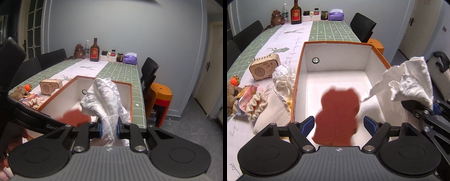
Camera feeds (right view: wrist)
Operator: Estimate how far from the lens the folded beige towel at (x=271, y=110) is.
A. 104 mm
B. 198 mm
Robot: B
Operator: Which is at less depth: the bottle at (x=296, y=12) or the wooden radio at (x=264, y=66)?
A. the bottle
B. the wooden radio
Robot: B
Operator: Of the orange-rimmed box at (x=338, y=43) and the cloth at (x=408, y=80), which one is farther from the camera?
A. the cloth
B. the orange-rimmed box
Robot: B
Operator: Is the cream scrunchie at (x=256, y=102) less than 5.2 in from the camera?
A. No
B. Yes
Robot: A
